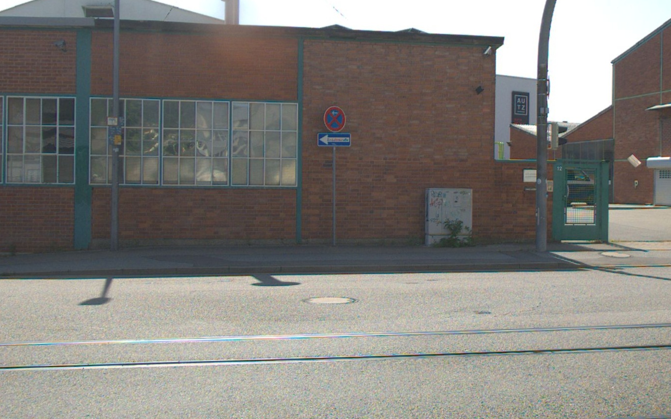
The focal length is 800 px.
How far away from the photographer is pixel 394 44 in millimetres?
19765

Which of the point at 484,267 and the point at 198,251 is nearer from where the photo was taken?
the point at 484,267

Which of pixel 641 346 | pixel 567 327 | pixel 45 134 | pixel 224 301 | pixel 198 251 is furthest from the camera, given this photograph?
pixel 45 134

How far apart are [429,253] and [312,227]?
10.3ft

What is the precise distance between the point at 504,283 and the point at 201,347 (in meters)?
6.96

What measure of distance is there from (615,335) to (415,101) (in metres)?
12.5

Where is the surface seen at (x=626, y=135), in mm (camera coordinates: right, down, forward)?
(15040, -3625, 40394)

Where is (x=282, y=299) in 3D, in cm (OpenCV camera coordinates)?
(-75, 120, 1133)

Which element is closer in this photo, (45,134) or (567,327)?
(567,327)

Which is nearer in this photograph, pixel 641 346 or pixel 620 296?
pixel 641 346

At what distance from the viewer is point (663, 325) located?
8.53m

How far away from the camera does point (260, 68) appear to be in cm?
1933

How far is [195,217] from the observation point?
1928 cm

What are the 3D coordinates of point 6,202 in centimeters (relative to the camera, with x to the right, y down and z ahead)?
(-764, -18, 1893)

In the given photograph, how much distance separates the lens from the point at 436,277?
1458 centimetres

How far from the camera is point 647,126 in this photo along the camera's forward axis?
3868cm

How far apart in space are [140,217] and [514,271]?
8.86 metres

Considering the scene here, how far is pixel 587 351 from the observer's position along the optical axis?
23.8ft

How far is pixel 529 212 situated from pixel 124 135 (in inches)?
403

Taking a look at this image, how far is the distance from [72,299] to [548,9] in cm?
1237

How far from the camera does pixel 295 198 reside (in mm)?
19542

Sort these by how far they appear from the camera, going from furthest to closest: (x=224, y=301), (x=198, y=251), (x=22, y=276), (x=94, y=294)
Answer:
1. (x=198, y=251)
2. (x=22, y=276)
3. (x=94, y=294)
4. (x=224, y=301)

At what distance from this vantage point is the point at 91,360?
23.1 ft
